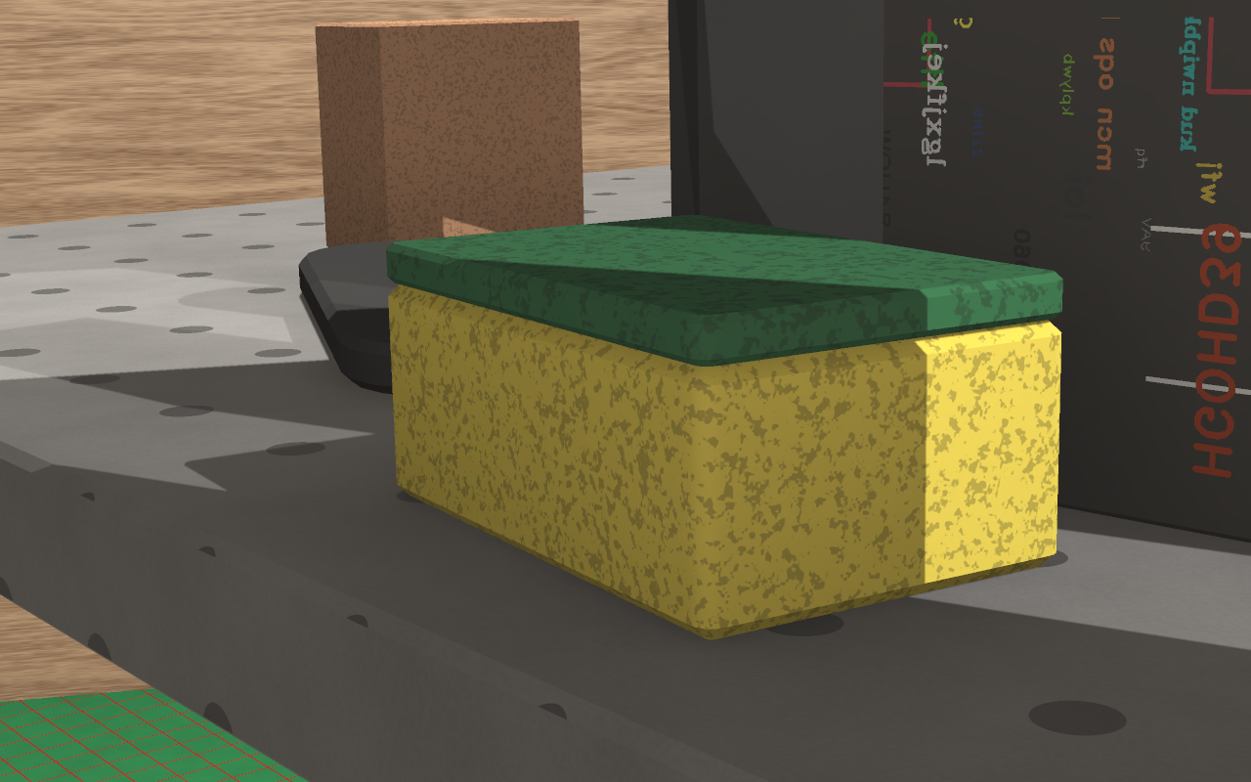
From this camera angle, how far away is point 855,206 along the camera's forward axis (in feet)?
1.443

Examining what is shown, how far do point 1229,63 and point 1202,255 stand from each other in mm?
26

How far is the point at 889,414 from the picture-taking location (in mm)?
238

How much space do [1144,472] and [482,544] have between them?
0.094m

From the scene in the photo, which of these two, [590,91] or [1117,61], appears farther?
[590,91]

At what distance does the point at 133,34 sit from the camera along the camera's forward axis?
2.685 metres

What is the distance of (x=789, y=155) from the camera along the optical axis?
434mm

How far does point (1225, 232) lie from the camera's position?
0.857ft

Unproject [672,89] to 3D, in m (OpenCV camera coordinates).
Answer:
(0.011, -0.069, 0.447)

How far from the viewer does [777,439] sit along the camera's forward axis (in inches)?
9.04

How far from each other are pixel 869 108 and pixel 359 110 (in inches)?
7.33

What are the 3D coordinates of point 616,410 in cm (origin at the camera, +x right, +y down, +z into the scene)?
(-0.1, 0.2, 24.0)

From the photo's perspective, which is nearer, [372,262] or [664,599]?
[664,599]

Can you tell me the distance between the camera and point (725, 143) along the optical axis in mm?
430

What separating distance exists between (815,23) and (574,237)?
0.504ft

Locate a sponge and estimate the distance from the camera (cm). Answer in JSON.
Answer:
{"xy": [731, 411], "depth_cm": 22.6}

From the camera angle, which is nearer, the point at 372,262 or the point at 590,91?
the point at 372,262

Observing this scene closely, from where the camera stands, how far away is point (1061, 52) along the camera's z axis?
0.274 m
